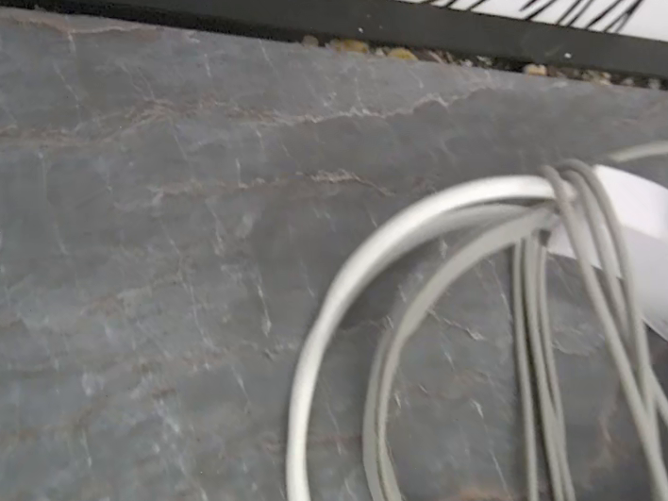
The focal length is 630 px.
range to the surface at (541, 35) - 32 cm
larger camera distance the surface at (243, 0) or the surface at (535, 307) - The surface at (243, 0)
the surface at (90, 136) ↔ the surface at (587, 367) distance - 21 cm
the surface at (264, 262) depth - 24 cm
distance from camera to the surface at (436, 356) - 24 cm
